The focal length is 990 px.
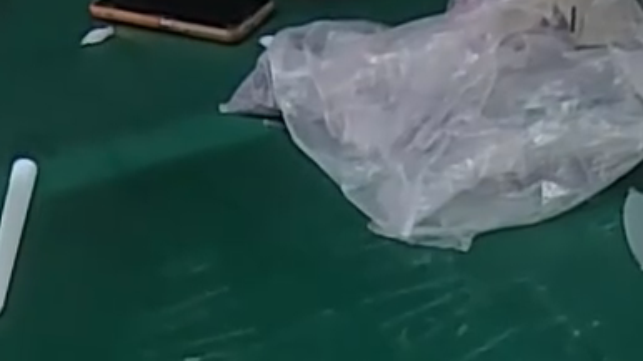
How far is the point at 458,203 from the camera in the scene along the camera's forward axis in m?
0.66

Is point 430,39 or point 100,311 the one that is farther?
point 430,39

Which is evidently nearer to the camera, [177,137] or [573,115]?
[573,115]

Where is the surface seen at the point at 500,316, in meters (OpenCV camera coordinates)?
(0.103, 0.079, 0.578)

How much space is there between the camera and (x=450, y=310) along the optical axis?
1.921 feet

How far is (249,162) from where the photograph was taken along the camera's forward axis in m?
0.72

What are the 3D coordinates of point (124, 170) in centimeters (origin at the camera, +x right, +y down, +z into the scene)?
(-14.6, -0.7, 72.2)

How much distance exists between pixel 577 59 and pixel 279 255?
0.836ft

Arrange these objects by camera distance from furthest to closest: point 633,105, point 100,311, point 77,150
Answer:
point 77,150
point 633,105
point 100,311

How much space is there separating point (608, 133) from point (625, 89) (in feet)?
0.12

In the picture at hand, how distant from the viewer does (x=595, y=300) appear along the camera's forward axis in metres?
0.59

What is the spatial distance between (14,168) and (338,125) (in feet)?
0.79

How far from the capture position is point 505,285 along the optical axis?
0.60m

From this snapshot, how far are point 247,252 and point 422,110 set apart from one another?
165 mm

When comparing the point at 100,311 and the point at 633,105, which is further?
the point at 633,105

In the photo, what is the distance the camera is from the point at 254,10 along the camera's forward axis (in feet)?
3.07

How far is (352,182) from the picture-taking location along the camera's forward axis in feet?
2.26

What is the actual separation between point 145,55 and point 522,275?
0.43 m

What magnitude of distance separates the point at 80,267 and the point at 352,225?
0.18 m

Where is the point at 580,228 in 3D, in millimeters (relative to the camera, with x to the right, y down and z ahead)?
(167, 31, 647)

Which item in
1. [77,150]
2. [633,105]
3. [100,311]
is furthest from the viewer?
[77,150]

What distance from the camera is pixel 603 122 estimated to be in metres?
0.67

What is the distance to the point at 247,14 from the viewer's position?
3.036ft
